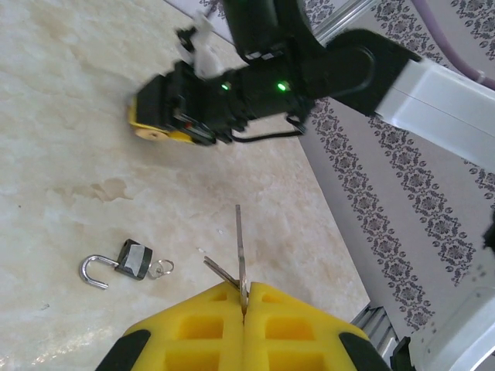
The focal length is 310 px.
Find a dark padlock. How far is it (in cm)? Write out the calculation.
Pixel: (134, 256)
Endpoints: (128, 275), (141, 244)
Apparent size = sqrt((141 - 128)^2 + (275 - 244)^2) = 34 px
True size: about 3.1 cm
Depth = focal length * true size / apparent size = 310 * 3.1 / 34 = 28.3 cm
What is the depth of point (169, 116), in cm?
31.7
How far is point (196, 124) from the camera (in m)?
0.32
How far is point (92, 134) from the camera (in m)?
0.33
